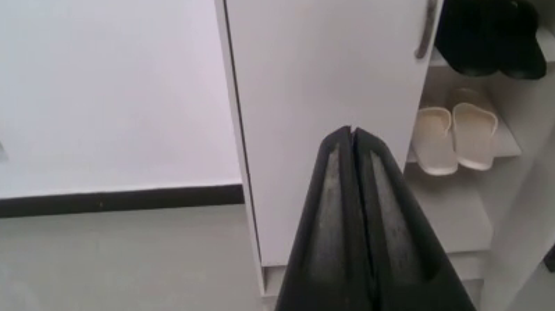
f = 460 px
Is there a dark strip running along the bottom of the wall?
Yes, there is.

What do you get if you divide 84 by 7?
Dividing 84 by 7 gives 12.

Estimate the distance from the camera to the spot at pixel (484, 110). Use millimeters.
802 mm

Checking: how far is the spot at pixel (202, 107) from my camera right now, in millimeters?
935 mm

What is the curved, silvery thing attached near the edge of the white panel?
It is a handle on the cabinet door.

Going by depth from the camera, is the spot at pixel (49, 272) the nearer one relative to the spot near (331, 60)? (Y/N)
N

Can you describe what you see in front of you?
I see a tall white cabinet standing on a pale grey floor beside a white wall with a dark baseboard. Its right side is open, with pale slippers and some dark items on the shelves. My dark gripper points toward it from the bottom of the view.

